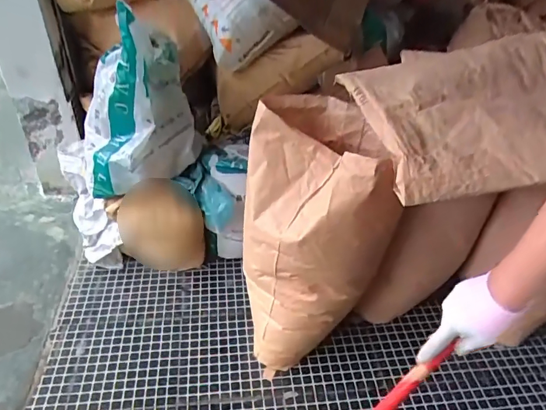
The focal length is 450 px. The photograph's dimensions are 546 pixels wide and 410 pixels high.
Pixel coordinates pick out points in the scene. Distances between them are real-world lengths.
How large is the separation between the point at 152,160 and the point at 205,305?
512mm

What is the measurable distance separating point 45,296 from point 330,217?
1.010m

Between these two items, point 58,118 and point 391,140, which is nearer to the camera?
point 391,140

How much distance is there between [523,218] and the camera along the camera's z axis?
1306 millimetres

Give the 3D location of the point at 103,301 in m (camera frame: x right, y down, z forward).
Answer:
(-0.571, 0.324, 1.501)

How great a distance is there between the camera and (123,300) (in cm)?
151.0

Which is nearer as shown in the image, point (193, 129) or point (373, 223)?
point (373, 223)

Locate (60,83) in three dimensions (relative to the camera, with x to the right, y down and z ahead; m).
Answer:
(-0.805, -0.460, 1.677)

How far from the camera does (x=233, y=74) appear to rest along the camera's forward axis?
150.9cm

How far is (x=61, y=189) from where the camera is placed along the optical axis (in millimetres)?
1903

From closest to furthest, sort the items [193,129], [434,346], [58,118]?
[434,346], [193,129], [58,118]

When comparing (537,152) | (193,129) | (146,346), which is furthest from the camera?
(193,129)

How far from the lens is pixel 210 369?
131.9 centimetres

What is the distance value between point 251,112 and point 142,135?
40.9cm

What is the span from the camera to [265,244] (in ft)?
3.910

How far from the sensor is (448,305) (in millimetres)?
601

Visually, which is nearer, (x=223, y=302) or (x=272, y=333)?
(x=272, y=333)

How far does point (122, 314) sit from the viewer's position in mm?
1460

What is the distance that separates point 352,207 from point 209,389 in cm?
67.5

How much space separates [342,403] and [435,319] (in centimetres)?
43.9

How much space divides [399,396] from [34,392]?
41.90 inches

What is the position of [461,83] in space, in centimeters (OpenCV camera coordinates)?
(50.3, -32.6, 120.1)

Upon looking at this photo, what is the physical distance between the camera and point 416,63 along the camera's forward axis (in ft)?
4.123
